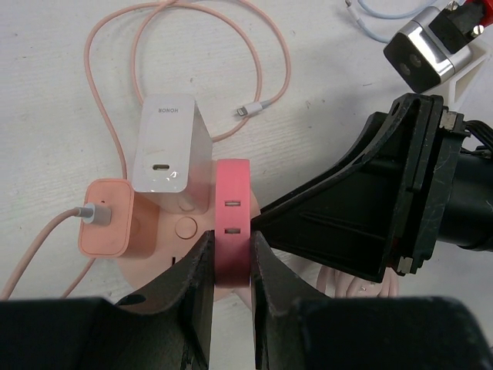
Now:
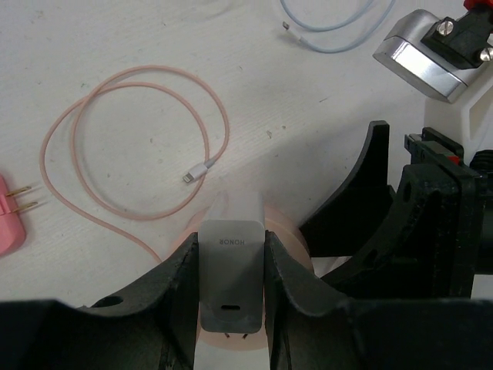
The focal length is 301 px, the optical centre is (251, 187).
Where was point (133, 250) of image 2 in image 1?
hidden
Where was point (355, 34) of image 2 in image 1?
hidden
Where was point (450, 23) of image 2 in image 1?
moved
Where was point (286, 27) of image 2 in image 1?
[348, 4]
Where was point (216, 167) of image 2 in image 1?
[249, 123]
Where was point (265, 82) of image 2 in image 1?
[314, 52]
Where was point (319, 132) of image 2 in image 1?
[356, 115]
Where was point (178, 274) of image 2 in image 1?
on the gripper
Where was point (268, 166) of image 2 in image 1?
[299, 135]
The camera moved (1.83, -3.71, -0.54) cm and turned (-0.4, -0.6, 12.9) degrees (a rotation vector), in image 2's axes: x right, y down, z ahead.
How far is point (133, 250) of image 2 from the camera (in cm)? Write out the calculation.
In image 1: hidden, so can't triangulate
Estimated depth ≈ 23.8 cm
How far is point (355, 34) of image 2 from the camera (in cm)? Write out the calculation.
In image 1: hidden, so can't triangulate
Estimated depth ≈ 29.3 cm
